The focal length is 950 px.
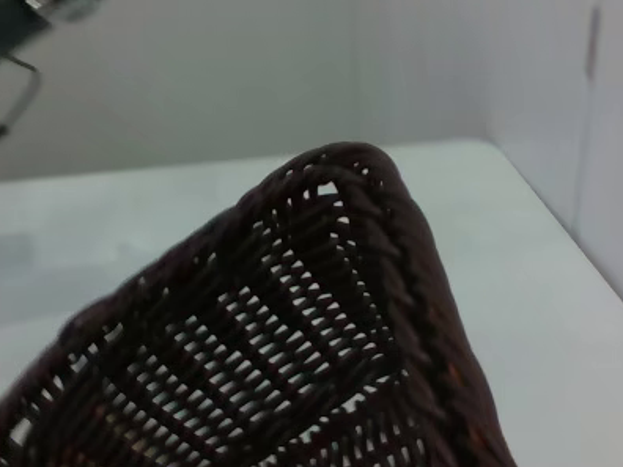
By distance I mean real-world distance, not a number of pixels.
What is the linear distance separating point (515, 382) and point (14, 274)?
14.53 inches

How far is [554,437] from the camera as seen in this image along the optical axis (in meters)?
0.525

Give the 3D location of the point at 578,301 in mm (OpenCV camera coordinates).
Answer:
(175, 45, 634)

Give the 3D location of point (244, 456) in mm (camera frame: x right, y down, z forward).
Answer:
(-32, 106, 450)

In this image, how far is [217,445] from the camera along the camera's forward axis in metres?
0.448

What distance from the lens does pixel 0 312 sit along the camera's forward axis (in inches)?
25.82

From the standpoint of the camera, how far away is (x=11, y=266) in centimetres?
70.8

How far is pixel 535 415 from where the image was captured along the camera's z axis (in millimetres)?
539

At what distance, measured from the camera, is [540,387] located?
558mm

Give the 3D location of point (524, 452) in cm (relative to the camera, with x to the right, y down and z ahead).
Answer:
(11.4, 11.7, 51.6)

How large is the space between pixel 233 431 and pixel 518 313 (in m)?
0.246

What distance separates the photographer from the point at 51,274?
69.7 centimetres

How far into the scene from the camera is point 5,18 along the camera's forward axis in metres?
0.580

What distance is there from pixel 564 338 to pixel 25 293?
36.9 cm

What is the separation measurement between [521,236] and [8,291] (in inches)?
14.77

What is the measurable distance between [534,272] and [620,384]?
0.122 meters

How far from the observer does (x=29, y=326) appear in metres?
0.639
